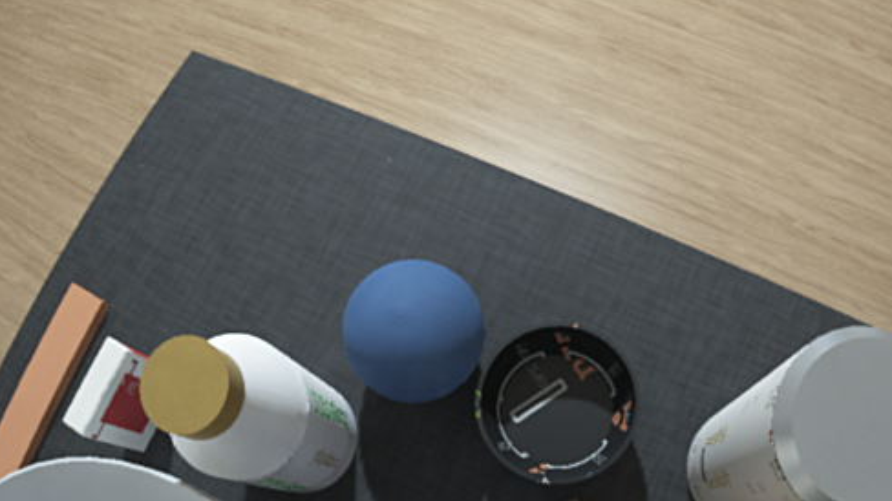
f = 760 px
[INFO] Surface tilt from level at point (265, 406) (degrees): 63
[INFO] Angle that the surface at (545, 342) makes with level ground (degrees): 69
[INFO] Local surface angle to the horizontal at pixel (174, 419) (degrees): 0
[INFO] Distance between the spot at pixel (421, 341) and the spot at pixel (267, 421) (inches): 2.6
